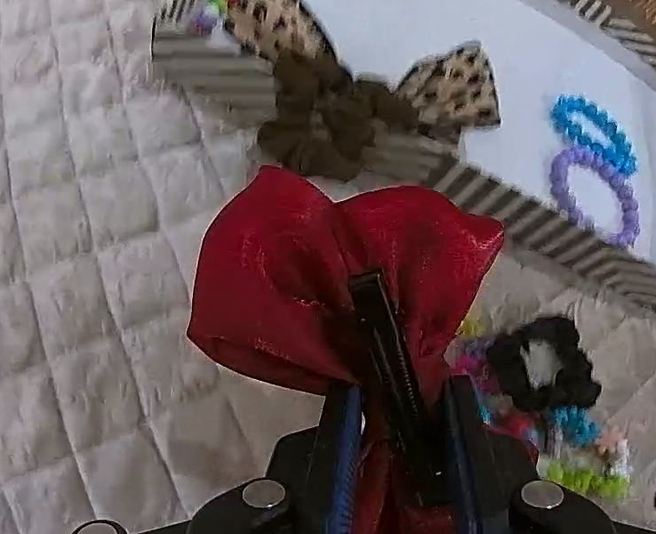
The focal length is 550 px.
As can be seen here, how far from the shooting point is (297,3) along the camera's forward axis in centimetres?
25.2

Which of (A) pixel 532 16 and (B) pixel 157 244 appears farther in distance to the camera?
(A) pixel 532 16

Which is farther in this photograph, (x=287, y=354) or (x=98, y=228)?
(x=98, y=228)

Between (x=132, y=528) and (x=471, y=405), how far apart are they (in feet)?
0.446

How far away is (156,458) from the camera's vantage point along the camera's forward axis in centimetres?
18.3

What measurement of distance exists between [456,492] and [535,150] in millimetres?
265

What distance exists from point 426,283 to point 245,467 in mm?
109

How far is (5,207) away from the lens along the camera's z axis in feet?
0.670

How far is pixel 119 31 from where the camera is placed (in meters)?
0.261

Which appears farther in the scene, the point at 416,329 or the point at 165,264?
the point at 165,264

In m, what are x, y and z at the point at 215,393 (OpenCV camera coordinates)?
(-0.043, 0.047, 0.199)

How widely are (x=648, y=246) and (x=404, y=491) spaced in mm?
270

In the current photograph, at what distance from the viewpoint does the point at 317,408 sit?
208mm

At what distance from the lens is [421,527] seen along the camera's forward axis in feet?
0.371

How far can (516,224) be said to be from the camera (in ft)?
0.852

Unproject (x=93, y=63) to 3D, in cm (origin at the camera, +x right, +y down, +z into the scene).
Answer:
(-12.2, -10.1, 24.8)

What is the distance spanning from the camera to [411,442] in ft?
0.373

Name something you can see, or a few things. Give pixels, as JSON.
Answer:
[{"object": "red bow hair clip", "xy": [334, 293]}, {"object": "blue bead bracelet", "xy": [596, 129]}, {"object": "purple bead bracelet", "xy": [592, 196]}, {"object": "black scrunchie", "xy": [541, 360]}]
